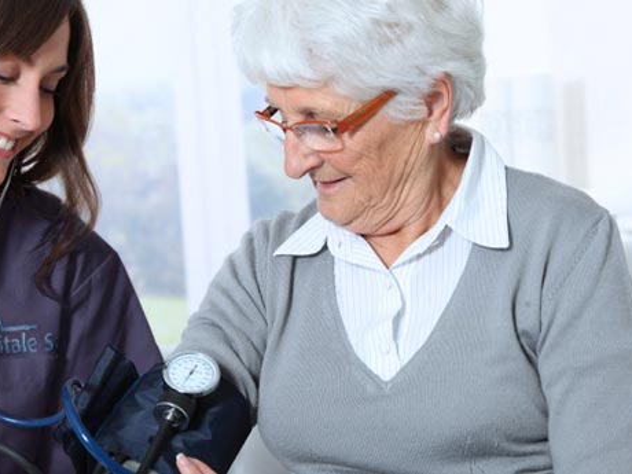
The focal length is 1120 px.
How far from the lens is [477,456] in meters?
1.41

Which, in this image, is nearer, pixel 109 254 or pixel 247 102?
pixel 109 254

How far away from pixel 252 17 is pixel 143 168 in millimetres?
2552

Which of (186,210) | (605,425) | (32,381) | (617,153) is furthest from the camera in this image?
(186,210)

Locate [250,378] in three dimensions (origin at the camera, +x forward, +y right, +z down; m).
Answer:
(1.57, -0.09, 0.20)

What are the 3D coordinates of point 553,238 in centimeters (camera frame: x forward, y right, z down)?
(140, 30, 0)

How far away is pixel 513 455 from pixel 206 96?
104 inches

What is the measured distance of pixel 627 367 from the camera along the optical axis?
1.31m

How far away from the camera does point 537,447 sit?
4.63 ft

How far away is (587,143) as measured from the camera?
10.9 ft

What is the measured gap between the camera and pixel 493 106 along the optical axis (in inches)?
129

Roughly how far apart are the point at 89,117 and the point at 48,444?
536 mm

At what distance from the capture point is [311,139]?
143 cm

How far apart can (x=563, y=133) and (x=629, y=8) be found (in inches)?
16.1

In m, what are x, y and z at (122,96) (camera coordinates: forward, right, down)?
(3.85, -0.67, -0.48)

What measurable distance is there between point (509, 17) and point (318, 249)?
2117 millimetres

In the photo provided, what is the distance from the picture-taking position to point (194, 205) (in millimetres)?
3886

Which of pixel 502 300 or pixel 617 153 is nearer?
pixel 502 300

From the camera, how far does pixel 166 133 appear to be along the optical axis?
3931 mm

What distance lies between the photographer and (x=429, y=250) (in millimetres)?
1490

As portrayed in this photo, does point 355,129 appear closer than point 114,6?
Yes

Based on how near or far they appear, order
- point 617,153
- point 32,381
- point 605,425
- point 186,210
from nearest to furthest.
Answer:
point 605,425
point 32,381
point 617,153
point 186,210

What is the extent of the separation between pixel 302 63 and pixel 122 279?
67 cm
